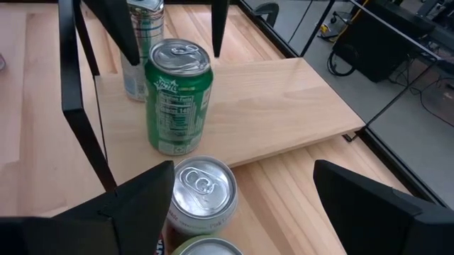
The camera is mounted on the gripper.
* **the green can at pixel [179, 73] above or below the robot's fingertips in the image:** above
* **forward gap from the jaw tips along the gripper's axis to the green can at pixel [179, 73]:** 0.10 meters
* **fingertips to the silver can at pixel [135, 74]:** left by 0.12 meters, up by 0.02 meters and forward by 0.20 meters
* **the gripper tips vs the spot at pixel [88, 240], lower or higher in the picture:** higher
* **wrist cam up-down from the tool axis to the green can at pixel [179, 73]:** up by 0.03 meters
